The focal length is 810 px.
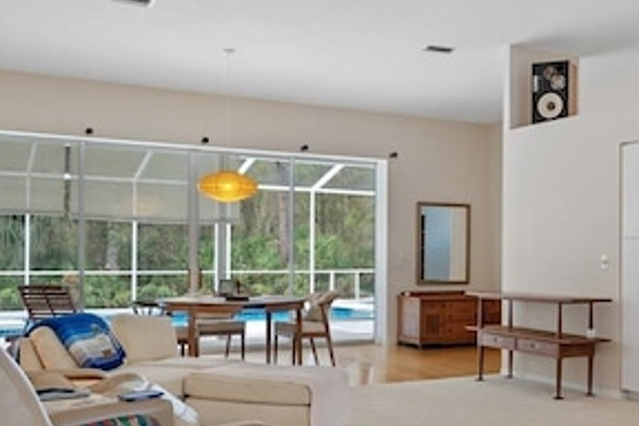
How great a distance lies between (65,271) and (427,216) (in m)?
4.55

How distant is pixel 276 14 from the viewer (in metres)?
6.70

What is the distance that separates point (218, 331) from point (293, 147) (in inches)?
132

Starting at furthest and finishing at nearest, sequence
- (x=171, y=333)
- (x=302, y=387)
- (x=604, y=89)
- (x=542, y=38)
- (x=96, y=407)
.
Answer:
1. (x=604, y=89)
2. (x=542, y=38)
3. (x=171, y=333)
4. (x=302, y=387)
5. (x=96, y=407)

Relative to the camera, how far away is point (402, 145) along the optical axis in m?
10.8

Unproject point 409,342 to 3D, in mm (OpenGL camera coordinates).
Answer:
(1153, -1657, -10128)

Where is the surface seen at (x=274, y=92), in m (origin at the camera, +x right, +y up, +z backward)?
(-0.49, 1.39, -9.68)

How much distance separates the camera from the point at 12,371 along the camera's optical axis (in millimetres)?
2331

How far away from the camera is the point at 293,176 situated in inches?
410

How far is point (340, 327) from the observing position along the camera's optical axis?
10.9 m

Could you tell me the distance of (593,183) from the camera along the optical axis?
6.70 meters

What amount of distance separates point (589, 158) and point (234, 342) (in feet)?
17.2

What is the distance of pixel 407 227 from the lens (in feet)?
35.2

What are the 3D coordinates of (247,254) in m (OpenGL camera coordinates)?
(-0.85, -0.52, -10.07)

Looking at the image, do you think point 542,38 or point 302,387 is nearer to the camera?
point 302,387

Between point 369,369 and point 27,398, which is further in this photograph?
point 369,369

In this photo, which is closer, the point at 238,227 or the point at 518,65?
the point at 518,65

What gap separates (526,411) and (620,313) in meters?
1.28

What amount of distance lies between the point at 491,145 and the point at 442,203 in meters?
1.16

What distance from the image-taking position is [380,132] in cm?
1070

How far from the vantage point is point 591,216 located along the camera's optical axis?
6.72 m

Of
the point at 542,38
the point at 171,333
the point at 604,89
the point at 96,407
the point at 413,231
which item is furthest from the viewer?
the point at 413,231

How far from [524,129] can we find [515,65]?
2.03 feet
